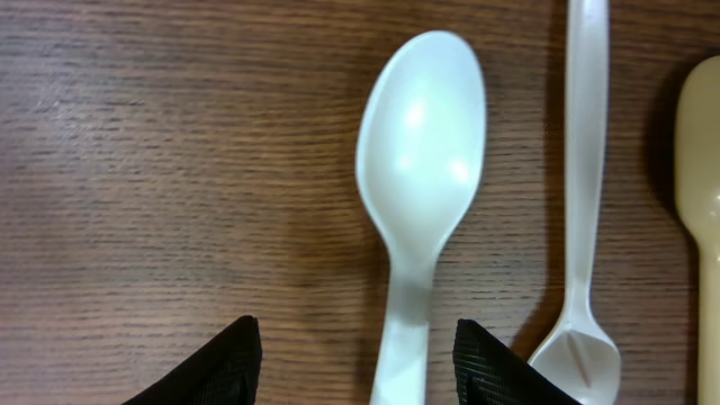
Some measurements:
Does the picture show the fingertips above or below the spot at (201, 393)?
Above.
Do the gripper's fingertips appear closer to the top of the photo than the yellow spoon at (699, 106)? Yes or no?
No.
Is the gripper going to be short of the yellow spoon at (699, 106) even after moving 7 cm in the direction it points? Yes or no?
No.
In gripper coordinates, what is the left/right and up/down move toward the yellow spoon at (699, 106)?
92 mm right / 54 mm up.
